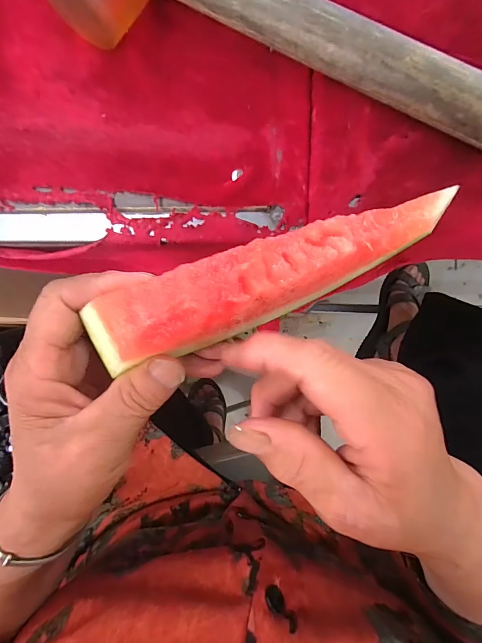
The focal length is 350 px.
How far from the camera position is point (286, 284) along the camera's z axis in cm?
14.5

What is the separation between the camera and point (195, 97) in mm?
240

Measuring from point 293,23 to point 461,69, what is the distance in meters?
0.090

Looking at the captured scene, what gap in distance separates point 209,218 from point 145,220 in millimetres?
42

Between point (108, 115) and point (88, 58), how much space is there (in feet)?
0.142

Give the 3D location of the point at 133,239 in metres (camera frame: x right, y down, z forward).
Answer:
(-0.072, -0.054, 0.237)

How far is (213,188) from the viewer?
23.2 centimetres

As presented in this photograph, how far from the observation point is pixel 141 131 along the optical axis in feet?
0.800

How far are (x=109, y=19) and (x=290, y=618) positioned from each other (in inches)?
13.74

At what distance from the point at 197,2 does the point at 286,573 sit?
33.3cm

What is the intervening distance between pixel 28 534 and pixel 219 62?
29.5cm

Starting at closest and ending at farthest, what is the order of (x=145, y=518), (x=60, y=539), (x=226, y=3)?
(x=60, y=539), (x=226, y=3), (x=145, y=518)

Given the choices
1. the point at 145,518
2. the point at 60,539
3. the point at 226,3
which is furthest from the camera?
the point at 145,518

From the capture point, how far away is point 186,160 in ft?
0.779

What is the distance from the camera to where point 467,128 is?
0.632 ft

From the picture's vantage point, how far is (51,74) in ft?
0.831

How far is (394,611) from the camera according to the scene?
0.201 m

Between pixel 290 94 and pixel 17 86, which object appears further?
pixel 17 86

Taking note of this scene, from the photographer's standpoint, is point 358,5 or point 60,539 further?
point 358,5

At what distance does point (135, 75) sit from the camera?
248mm

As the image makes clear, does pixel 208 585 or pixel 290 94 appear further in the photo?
pixel 290 94

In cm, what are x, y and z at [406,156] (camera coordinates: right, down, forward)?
(9.7, -9.6, 21.2)

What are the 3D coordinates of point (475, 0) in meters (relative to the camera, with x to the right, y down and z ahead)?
(0.139, -0.189, 0.217)
